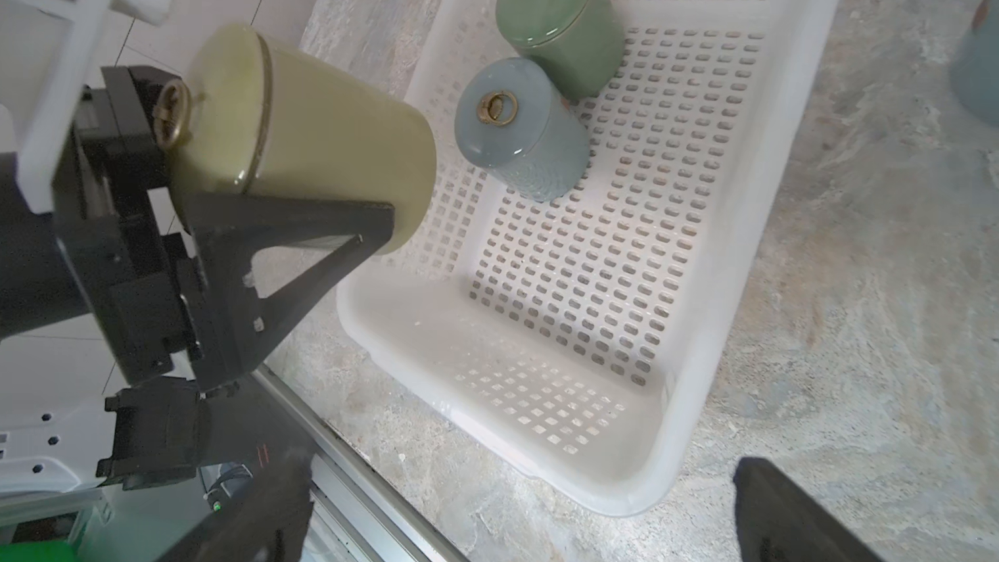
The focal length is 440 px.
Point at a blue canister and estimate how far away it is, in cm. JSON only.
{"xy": [522, 137], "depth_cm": 30.6}
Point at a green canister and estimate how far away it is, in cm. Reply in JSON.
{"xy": [558, 22], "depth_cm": 31.2}
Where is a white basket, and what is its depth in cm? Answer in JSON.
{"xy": [549, 317], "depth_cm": 36.6}
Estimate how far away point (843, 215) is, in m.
0.28
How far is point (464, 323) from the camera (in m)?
0.39
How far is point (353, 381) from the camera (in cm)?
46.0
